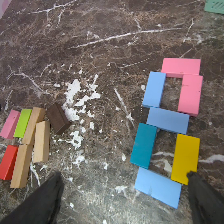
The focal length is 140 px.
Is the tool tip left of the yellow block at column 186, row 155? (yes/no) yes
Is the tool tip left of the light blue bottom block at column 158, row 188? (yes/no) yes
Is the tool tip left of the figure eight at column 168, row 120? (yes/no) yes
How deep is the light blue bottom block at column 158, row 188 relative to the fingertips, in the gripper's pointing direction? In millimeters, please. 57 millimeters
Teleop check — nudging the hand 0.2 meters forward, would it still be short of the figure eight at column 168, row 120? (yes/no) no
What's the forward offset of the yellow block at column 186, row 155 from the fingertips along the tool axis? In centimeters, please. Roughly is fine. 8 centimeters
